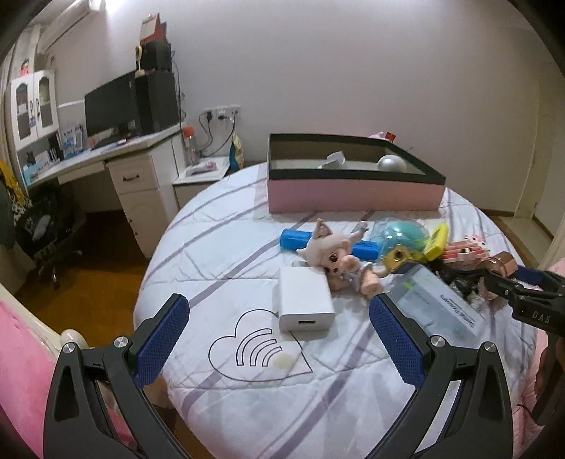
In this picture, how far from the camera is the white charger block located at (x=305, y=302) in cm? 14.6
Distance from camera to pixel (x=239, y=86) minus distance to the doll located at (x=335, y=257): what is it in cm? 94.8
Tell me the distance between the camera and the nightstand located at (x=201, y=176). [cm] 113.3
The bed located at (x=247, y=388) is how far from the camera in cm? 11.1
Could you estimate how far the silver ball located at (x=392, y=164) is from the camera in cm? 27.3
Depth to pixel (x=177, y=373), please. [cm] 11.8
